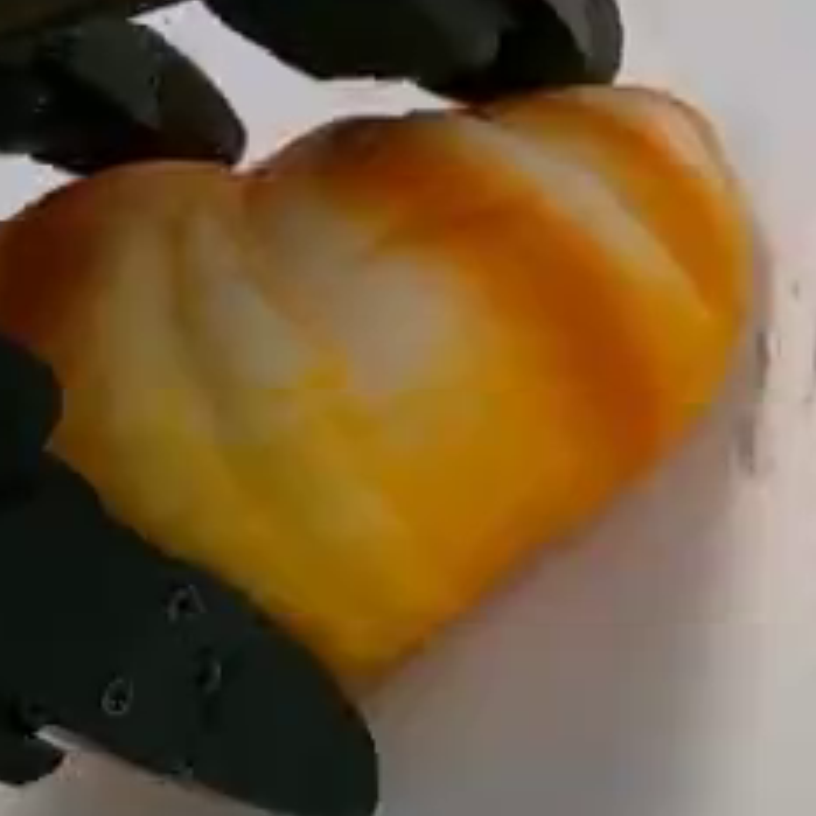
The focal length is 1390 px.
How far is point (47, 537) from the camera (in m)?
0.10
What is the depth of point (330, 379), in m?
0.13
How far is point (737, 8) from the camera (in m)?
0.23
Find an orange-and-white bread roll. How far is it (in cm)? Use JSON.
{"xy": [369, 365], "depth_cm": 13.4}
